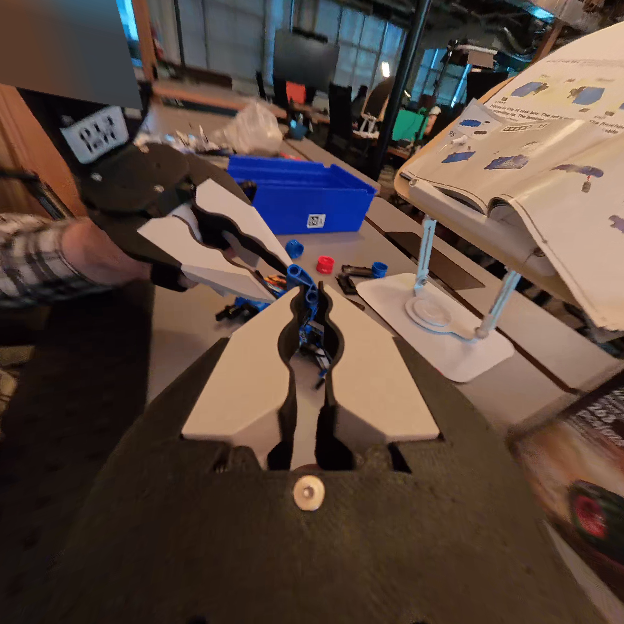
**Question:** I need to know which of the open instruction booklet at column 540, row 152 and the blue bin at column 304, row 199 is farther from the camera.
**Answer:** The farther one is the blue bin.

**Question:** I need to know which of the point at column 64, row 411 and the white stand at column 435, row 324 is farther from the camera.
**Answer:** The farther one is the white stand at column 435, row 324.

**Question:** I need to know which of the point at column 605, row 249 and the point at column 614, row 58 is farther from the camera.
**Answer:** The farther one is the point at column 614, row 58.

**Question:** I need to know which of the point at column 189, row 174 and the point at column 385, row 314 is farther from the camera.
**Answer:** The farther one is the point at column 385, row 314.

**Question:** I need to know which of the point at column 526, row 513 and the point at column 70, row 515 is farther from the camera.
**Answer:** The farther one is the point at column 70, row 515.

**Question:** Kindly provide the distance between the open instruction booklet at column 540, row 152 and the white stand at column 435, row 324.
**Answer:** 23.3 centimetres

